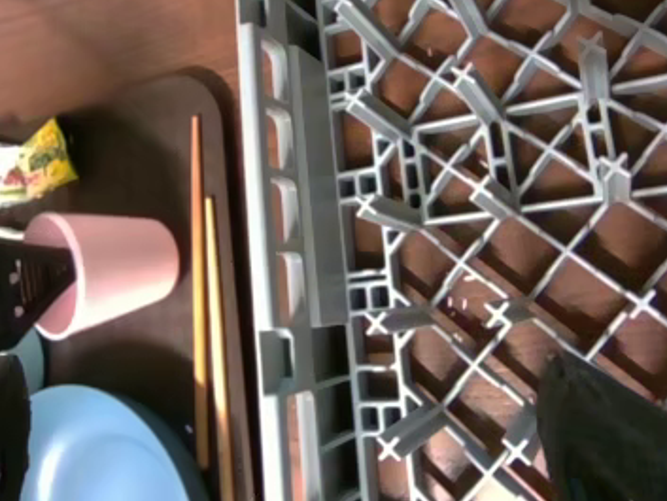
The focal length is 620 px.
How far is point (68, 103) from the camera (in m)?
0.522
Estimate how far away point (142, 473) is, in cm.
41.6
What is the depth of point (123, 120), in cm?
48.3
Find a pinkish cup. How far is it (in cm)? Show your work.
Pixel: (119, 246)
Endpoints: (97, 215), (111, 318)
Apparent size = sqrt((111 - 97)**2 + (318 - 215)**2) = 104 px
Actual size ~ 6.7 cm
Depth = focal length * actual size / apparent size = 620 * 6.7 / 104 = 39.9 cm
